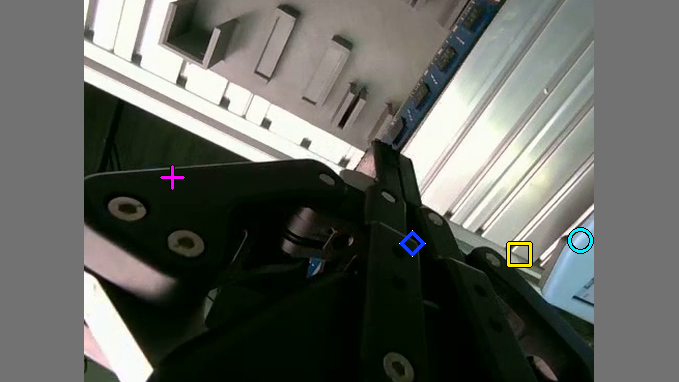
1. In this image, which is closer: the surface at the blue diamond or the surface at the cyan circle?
Of the surface at the blue diamond and the surface at the cyan circle, the shallower in depth is the surface at the blue diamond.
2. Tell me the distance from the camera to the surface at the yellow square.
The surface at the yellow square is at a depth of 42.5 cm.
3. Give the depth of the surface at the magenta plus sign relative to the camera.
The camera depth at the surface at the magenta plus sign is 8.7 cm.
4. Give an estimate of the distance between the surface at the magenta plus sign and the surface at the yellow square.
The straight-line distance between the surface at the magenta plus sign and the surface at the yellow square is 41.3 cm.
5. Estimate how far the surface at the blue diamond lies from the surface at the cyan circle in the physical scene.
distance from the surface at the cyan circle to the surface at the blue diamond is roughly 33.5 cm
